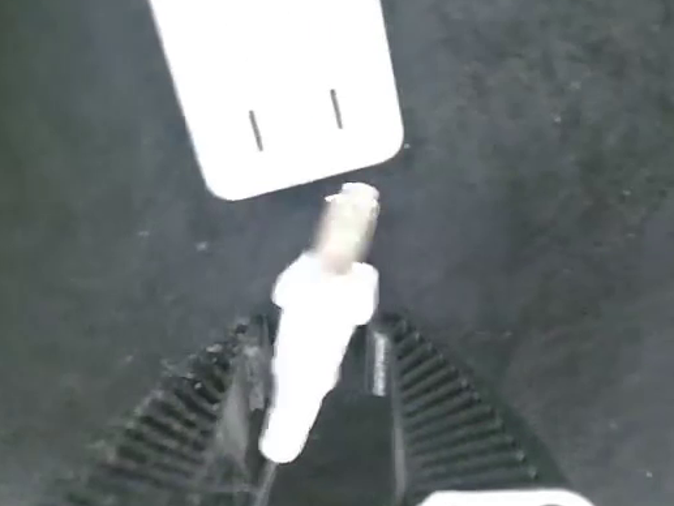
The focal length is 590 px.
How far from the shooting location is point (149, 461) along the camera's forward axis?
3.44 inches

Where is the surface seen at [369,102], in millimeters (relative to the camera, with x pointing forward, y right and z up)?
(85, 5, 22)

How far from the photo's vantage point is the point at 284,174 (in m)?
0.09

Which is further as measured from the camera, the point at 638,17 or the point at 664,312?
the point at 664,312

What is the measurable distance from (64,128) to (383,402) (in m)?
0.08

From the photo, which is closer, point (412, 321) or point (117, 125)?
point (117, 125)

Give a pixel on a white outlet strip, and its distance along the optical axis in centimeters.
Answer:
[273, 68], 8.1 centimeters

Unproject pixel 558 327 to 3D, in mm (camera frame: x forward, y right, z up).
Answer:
(124, 46, -16)

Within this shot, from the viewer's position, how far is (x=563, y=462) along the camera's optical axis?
0.14 metres

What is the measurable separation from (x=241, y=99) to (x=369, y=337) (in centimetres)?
5.3

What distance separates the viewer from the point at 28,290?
104 millimetres

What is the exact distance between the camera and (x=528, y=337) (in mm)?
124

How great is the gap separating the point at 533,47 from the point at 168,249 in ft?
0.24

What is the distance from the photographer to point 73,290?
0.345ft

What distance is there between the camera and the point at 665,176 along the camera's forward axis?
0.12 meters

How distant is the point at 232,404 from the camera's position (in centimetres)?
10.2

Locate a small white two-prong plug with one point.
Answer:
[312,342]

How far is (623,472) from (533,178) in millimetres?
78
